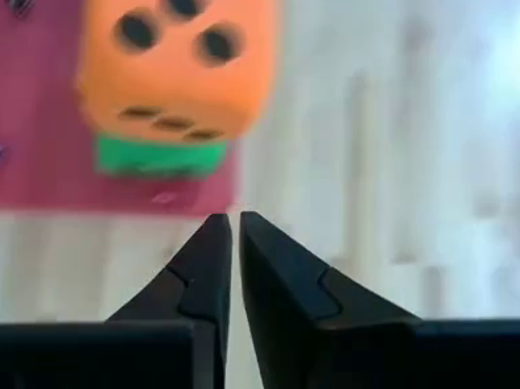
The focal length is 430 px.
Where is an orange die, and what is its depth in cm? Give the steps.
Position in the image: (176, 62)
Opposite edges: (84, 28), (276, 47)
Size in the image = sqrt((276 - 84)^2 + (47 - 28)^2) = 193 px
Real size: about 7.9 cm
Distance from the camera = focal length * real size / size in the image = 430 * 7.9 / 193 = 17.6 cm
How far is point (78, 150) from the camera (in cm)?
31.4
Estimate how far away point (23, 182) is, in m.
0.30
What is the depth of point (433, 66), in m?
0.37
